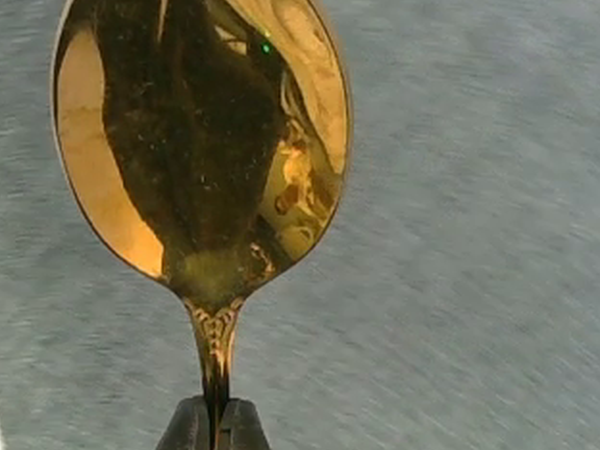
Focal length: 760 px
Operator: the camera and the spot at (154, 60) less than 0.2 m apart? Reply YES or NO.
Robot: YES
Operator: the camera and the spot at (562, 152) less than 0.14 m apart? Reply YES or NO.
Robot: NO
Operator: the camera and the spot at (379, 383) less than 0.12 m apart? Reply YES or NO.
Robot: NO
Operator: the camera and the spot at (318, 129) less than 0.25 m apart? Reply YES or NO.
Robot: YES
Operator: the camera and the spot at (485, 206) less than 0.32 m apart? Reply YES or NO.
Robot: YES
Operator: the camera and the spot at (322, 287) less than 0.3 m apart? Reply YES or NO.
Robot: YES
